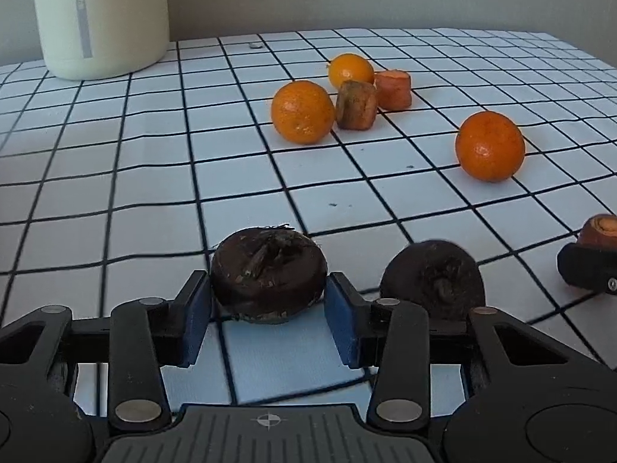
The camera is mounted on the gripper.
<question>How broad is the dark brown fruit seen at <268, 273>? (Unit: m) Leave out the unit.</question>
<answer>0.039</answer>
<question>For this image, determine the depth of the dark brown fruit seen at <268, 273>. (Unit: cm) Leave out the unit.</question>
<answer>14.3</answer>
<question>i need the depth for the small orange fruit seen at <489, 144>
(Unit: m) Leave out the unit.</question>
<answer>0.233</answer>
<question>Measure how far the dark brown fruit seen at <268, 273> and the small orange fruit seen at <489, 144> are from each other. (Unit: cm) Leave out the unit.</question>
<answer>16.3</answer>
